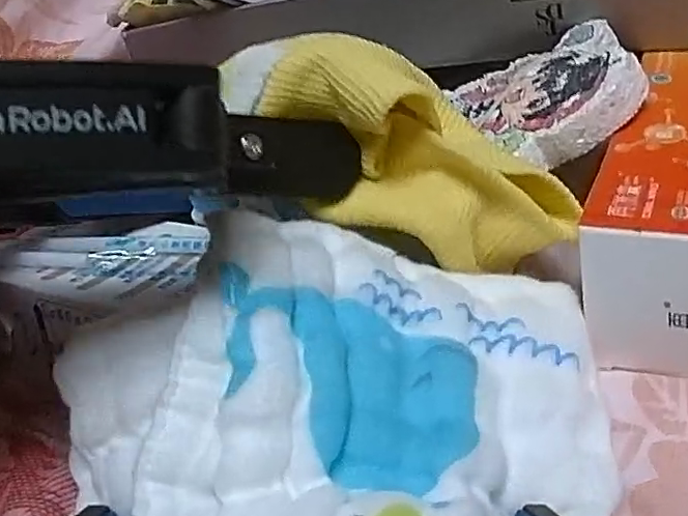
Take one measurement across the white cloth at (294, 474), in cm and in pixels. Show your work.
Actual size ~ 10.9 cm
Endpoints: (71, 462), (619, 492)
Size in the image = sqrt((619 - 71)**2 + (492 - 462)**2) = 549 px
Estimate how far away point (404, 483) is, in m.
0.129
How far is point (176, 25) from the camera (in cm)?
27.9
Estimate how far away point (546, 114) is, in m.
0.210
